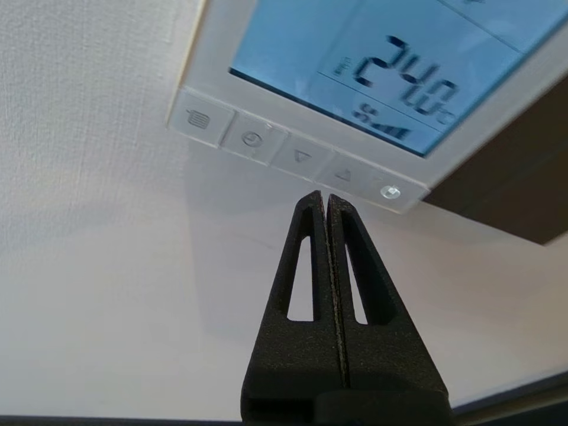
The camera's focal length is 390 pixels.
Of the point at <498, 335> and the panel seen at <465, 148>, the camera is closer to the panel seen at <465, 148>.
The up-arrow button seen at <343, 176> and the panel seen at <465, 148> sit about 3.7 centimeters from each other.
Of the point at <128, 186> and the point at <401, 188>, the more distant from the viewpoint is the point at <128, 186>.
